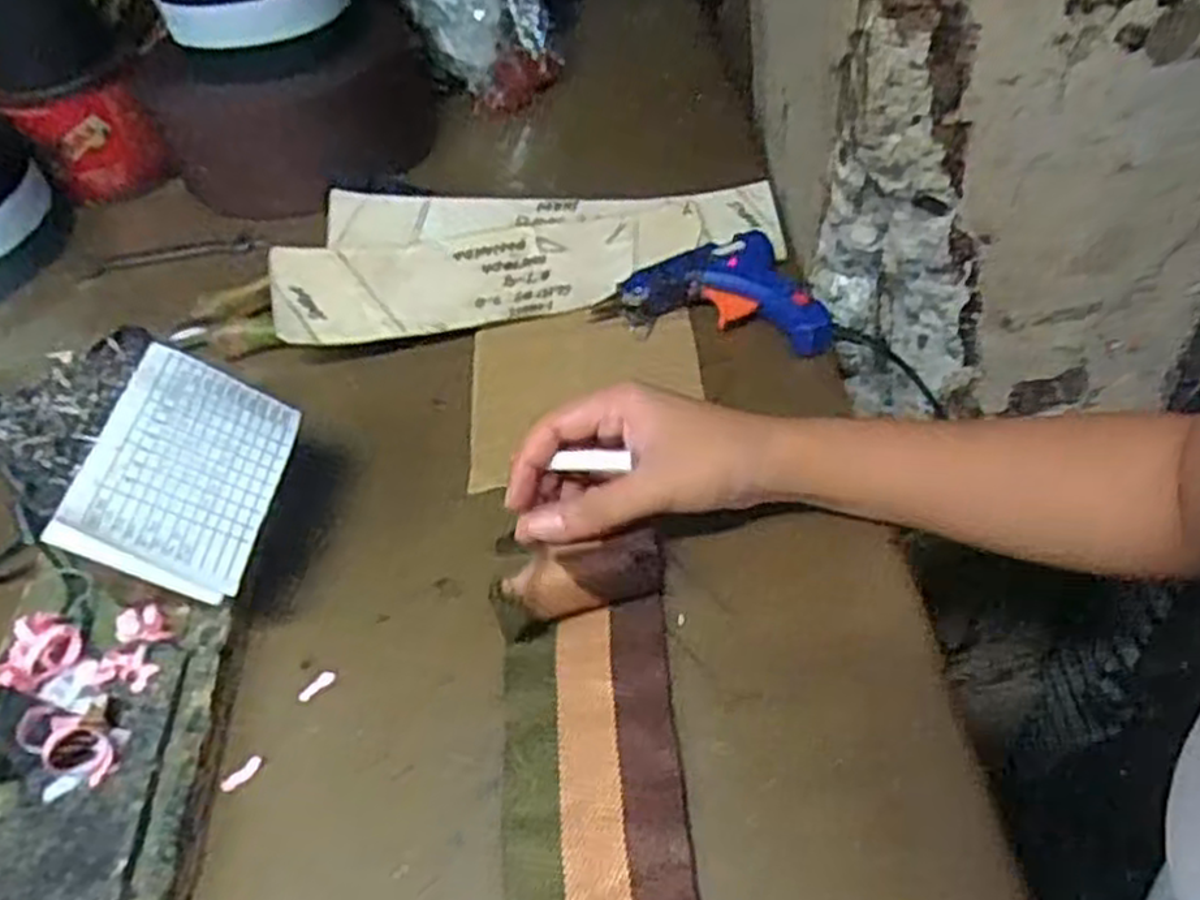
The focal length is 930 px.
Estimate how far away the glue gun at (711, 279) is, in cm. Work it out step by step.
Edge pixels: (604, 300), (833, 344)
Actual span ≈ 14.4 cm
Span in the image = √((833 − 604)² + (344 − 300)²) = 233 px
Depth = focal length × actual span ÷ span in the image = 930 × 14.4 ÷ 233 = 57.5 cm
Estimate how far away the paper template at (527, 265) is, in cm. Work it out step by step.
Edge pixels: (268, 265), (785, 258)
Actual span ≈ 33.3 cm
Span in the image = √((785 − 268)² + (265 − 258)²) = 517 px
Depth = focal length × actual span ÷ span in the image = 930 × 33.3 ÷ 517 = 59.9 cm
